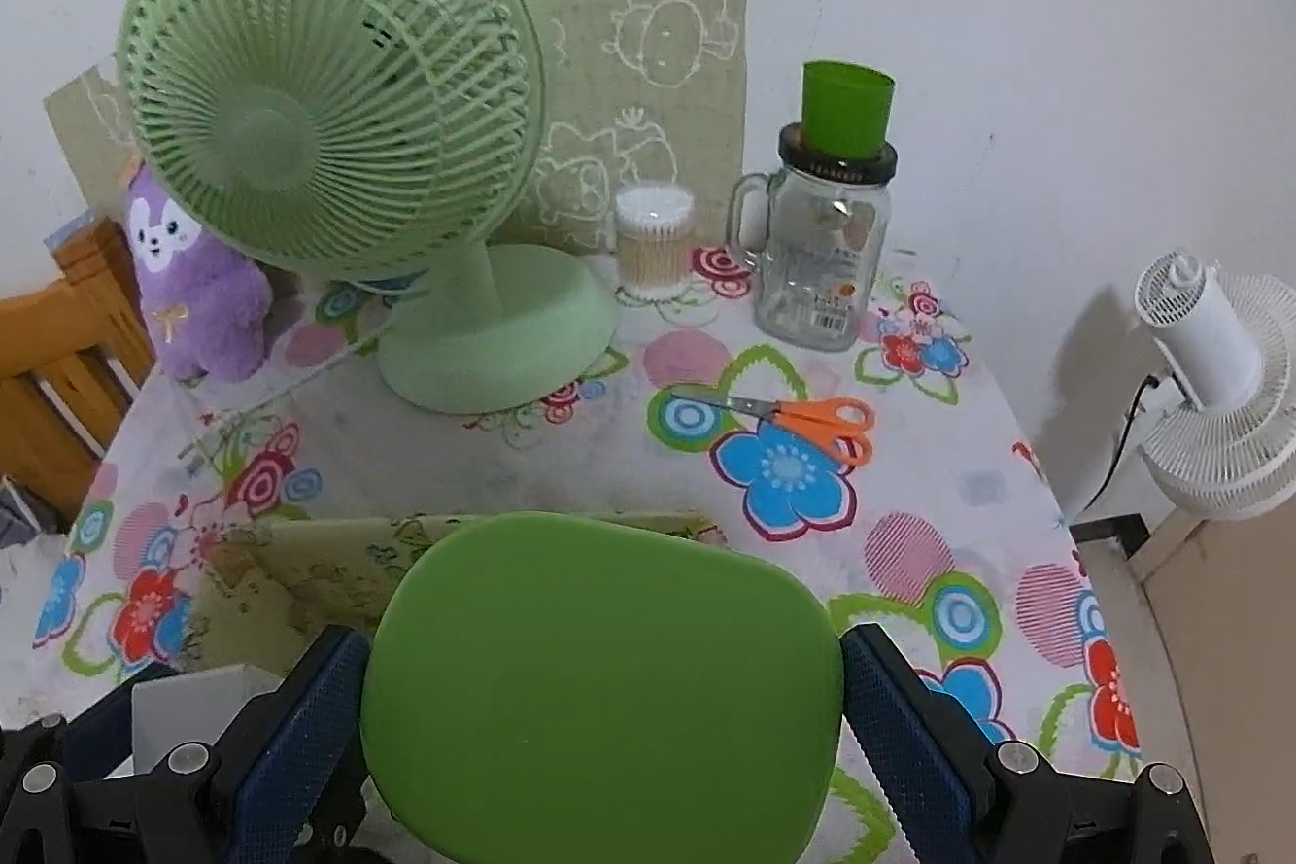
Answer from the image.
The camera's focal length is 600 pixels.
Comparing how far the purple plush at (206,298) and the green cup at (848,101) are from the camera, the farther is the purple plush.
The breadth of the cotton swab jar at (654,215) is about 5.5cm.
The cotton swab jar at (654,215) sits 37.4cm from the camera.
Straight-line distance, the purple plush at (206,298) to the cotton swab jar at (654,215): 33.5cm.
